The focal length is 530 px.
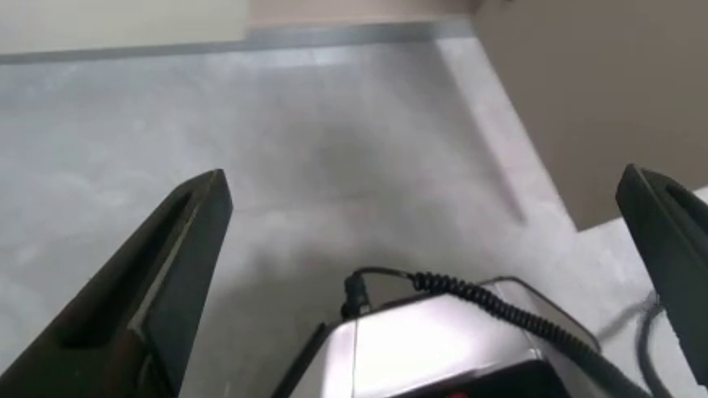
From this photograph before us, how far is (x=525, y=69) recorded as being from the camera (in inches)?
31.28

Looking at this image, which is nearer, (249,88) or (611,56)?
(611,56)

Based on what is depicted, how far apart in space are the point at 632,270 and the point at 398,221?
1.638 ft

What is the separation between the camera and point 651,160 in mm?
635

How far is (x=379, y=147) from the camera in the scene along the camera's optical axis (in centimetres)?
88.8

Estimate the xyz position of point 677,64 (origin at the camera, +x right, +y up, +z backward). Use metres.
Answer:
(0.363, 0.152, -0.568)

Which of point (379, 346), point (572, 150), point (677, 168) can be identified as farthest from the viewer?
point (572, 150)

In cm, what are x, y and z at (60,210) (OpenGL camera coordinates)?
(-39.5, -1.5, -73.1)

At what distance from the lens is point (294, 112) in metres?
0.856

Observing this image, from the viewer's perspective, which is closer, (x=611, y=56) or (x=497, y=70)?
(x=611, y=56)

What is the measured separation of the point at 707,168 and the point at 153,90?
29.21 inches

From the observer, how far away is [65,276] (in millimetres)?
713

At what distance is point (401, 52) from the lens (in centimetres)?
93.3

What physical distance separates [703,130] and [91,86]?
797mm

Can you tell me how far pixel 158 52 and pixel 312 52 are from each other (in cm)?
23.8

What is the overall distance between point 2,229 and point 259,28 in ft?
1.407

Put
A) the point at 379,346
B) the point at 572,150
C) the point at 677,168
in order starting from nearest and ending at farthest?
the point at 379,346, the point at 677,168, the point at 572,150

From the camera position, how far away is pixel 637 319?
3.244 feet

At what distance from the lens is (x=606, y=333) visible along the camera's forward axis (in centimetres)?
95.5

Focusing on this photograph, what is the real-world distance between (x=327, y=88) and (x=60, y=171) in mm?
408

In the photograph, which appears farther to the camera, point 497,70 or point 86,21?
point 497,70

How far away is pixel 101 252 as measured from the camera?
73.0 centimetres

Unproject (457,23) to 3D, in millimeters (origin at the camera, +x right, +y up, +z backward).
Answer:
(172, 295, -875)
